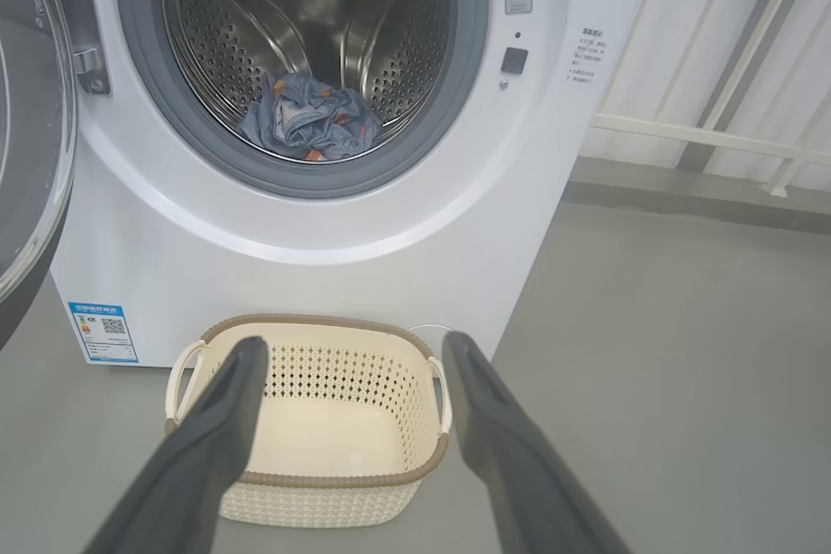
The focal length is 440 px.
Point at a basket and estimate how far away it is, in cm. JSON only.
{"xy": [349, 446], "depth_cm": 56.2}
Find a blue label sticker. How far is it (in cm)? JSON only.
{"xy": [101, 322], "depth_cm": 53.6}
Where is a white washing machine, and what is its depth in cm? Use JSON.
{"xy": [221, 230], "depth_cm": 48.3}
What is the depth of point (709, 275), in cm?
104.2
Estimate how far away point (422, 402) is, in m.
0.518
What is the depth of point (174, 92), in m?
0.400
